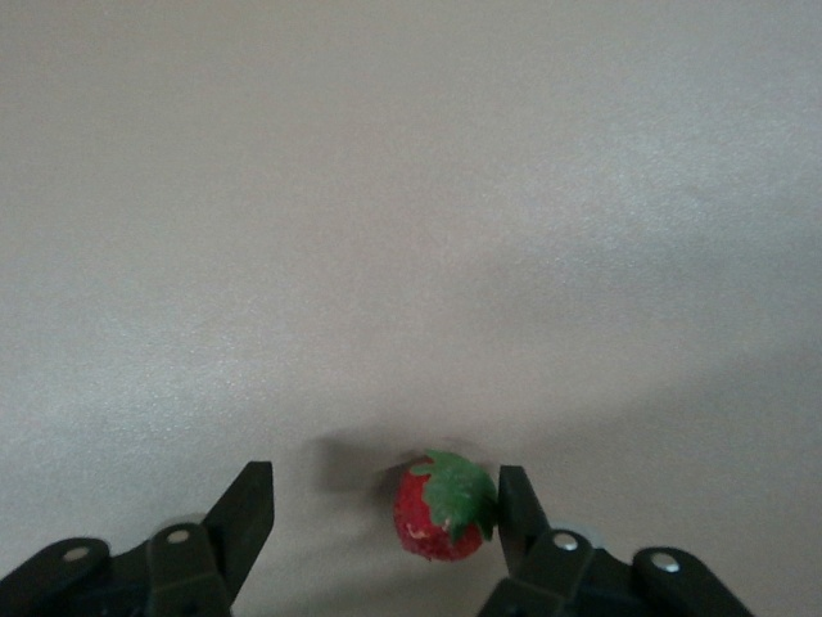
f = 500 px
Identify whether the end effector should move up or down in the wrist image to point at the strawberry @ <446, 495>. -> up
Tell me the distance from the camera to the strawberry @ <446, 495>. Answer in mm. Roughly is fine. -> 142
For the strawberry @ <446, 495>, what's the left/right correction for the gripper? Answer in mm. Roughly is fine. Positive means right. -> 19
